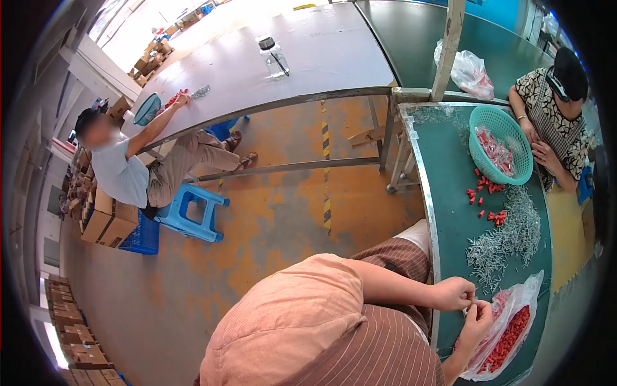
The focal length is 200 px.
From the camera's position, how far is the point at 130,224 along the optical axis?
1347 millimetres

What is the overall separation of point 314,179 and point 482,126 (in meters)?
1.147

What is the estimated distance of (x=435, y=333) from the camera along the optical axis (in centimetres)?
35.3

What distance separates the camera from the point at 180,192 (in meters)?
1.060

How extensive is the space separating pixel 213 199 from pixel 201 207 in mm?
406

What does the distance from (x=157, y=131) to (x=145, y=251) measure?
1.510 m

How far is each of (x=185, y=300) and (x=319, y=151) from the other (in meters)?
1.635

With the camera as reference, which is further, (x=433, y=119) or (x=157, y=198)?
(x=157, y=198)

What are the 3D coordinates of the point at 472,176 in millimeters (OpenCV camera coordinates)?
(511, -62, 453)

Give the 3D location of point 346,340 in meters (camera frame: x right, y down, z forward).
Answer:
(0.036, 0.131, 0.143)

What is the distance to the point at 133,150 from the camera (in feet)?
2.214

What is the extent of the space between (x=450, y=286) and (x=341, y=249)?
93.0 cm

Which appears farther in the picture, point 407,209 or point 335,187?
point 335,187

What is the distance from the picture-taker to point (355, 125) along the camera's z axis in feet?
4.906

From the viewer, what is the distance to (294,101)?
2.398 ft

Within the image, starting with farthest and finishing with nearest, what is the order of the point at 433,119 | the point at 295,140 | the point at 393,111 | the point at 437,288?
1. the point at 295,140
2. the point at 393,111
3. the point at 433,119
4. the point at 437,288

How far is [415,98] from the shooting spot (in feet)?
1.972

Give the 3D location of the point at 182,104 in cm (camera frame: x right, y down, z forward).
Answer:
(-69.7, -51.5, 86.0)

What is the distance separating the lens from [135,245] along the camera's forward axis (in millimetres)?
1422

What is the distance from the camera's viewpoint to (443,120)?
1.737ft

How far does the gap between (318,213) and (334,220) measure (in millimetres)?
120

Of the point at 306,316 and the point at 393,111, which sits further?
the point at 393,111

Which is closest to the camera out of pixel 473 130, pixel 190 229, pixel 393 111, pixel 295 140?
pixel 473 130
